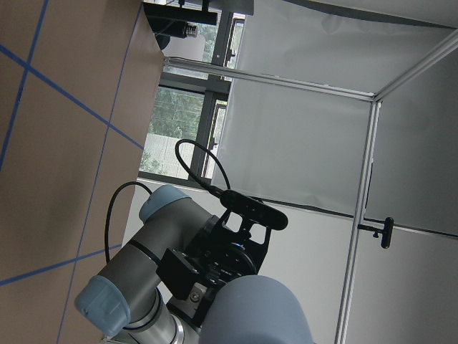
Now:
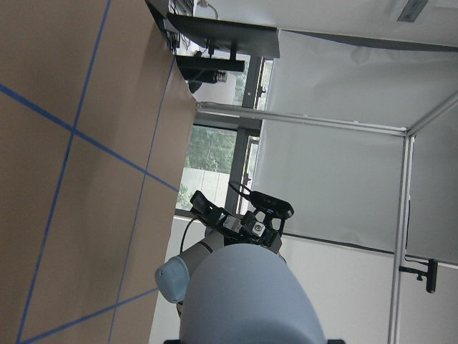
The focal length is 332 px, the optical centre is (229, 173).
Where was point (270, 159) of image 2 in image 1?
[237, 124]
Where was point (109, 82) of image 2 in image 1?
[68, 18]
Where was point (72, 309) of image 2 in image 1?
[30, 262]
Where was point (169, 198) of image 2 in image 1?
[134, 155]
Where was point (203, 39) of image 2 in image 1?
out of view
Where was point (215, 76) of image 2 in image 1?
[185, 30]
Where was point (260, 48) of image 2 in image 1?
[234, 2]
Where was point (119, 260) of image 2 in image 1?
[81, 215]
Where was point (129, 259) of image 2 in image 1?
[91, 215]
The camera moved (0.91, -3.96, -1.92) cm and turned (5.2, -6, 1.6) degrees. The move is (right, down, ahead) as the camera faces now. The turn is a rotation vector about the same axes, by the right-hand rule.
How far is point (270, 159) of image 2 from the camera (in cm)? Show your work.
In image 1: (237, 124)
Lens distortion: small
With the camera's turn undone = (237, 124) rotated by (-5.2, 6, -1.6) degrees = (271, 154)
Shift in y = 154 − 159 = -5 px, too small to triangulate
Depth ≈ 268.2 cm
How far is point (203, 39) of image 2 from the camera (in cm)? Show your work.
In image 1: out of view, so can't triangulate
Depth ≈ 111.8 cm
